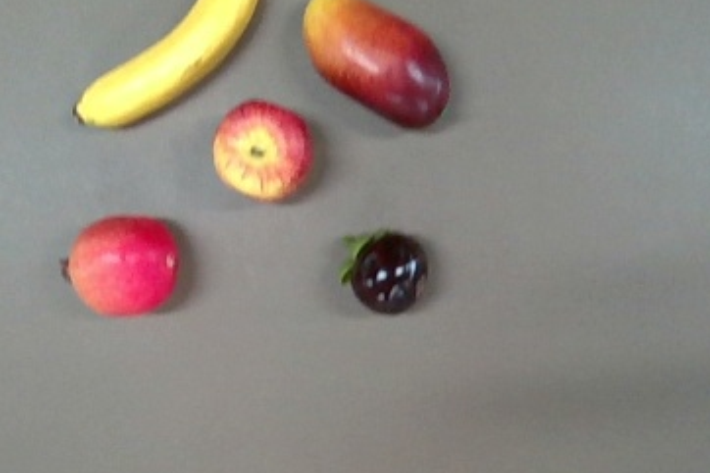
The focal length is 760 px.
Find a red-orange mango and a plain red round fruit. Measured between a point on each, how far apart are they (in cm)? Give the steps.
Red-orange mango: at (375, 55), depth ≈ 51.6 cm
Plain red round fruit: at (124, 265), depth ≈ 54.3 cm
Difference across the image ≈ 22.7 cm
Depth difference = 54.3 − 51.6 = 2.7 cm
Distance = √(difference across the image² + depth difference²) = √(22.7² + 2.7²) = 22.9 cm
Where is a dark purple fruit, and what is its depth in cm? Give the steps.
Location: (389, 271)
Opposite edges: (373, 311), (401, 234)
Span in the image = √((401 − 373)² + (311 − 234)²) = 82 px
Real span ≈ 6.0 cm
Depth = focal length × real span / span in the image = 760 × 6.0 / 82 = 55.6 cm
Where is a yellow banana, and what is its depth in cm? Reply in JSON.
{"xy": [181, 26], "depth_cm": 54.7}
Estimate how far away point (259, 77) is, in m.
0.578
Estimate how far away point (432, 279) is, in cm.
59.5
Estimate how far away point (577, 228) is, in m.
0.581
